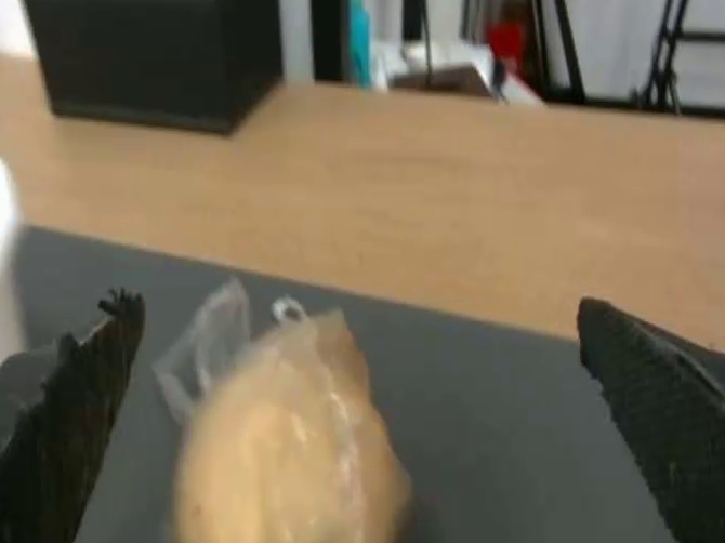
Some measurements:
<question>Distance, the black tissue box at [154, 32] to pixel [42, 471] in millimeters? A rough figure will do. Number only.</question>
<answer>408</answer>
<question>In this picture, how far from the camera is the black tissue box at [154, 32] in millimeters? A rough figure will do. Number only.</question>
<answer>429</answer>
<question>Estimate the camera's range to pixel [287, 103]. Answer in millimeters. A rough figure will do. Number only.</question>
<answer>464</answer>
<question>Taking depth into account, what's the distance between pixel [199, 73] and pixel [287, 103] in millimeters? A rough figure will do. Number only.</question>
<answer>76</answer>
